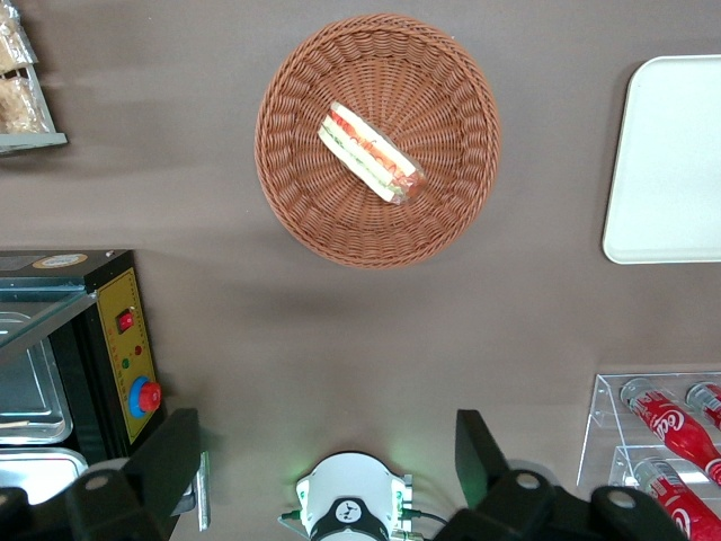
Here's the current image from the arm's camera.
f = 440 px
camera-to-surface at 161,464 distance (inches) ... 4.8
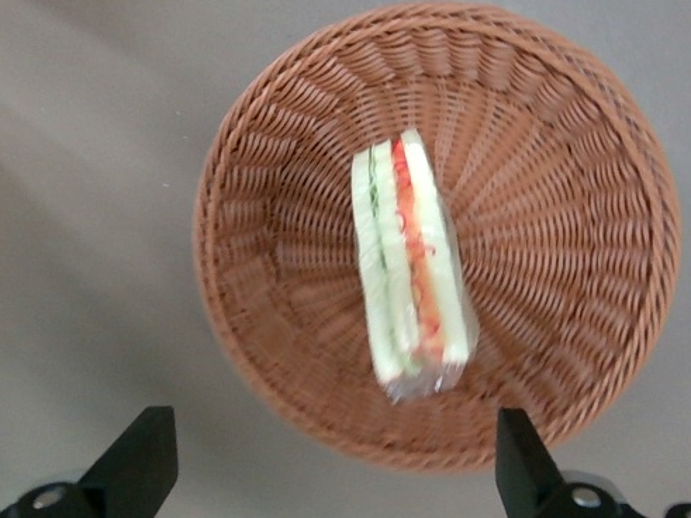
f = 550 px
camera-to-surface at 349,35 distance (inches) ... 11.9
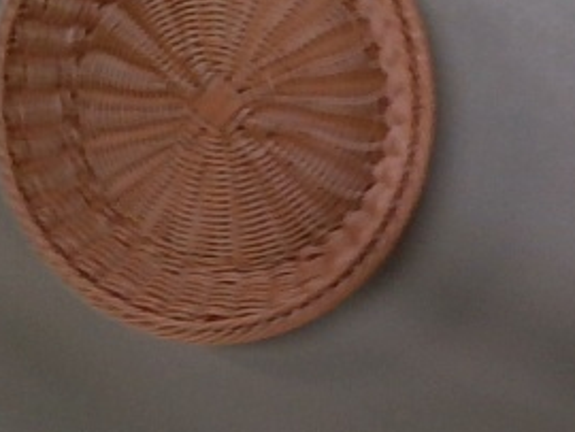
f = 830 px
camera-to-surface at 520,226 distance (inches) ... 20.0
